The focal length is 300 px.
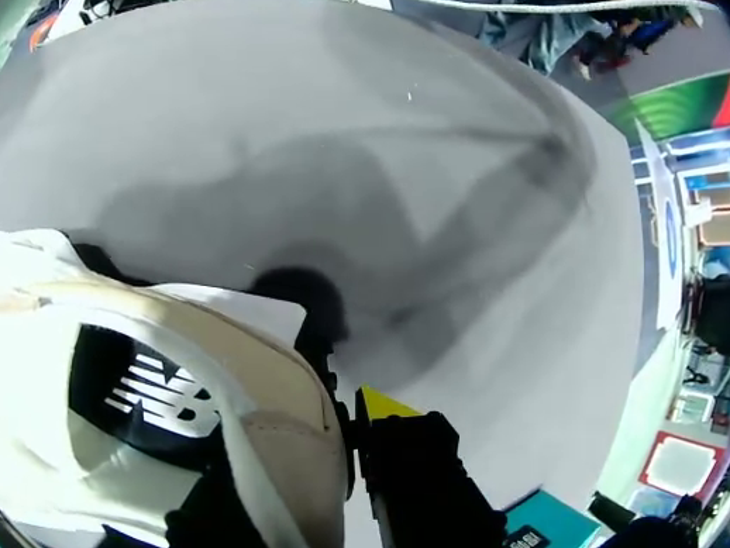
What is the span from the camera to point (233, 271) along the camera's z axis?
7.04 inches

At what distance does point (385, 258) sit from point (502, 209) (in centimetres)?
13.4

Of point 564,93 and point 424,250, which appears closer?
point 424,250

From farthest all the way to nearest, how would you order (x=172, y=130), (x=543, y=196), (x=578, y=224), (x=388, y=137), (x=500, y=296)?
(x=578, y=224)
(x=543, y=196)
(x=500, y=296)
(x=388, y=137)
(x=172, y=130)

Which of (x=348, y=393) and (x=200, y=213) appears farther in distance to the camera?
(x=348, y=393)

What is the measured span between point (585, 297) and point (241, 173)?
41.8cm

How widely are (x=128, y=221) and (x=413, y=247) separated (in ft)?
0.680

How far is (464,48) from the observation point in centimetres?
25.0

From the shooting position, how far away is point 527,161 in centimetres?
27.6

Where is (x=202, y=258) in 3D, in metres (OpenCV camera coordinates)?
(-0.104, -0.010, 0.171)

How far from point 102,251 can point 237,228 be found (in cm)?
10.3

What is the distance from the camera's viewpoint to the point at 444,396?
237mm

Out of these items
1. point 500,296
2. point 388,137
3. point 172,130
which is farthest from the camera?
point 500,296

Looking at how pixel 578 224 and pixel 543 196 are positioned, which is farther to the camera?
pixel 578 224

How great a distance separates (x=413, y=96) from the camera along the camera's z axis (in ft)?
0.738

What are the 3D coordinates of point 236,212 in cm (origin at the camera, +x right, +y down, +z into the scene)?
(-8.3, -4.1, 17.9)

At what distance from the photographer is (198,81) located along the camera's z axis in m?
0.163

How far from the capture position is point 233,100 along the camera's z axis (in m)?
0.174

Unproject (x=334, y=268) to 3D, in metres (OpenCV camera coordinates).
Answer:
(-0.021, -0.004, 0.203)

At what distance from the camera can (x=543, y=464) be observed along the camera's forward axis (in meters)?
0.310

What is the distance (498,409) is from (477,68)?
364 millimetres

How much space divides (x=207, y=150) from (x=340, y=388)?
0.193m

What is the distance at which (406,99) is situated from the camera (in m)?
0.223
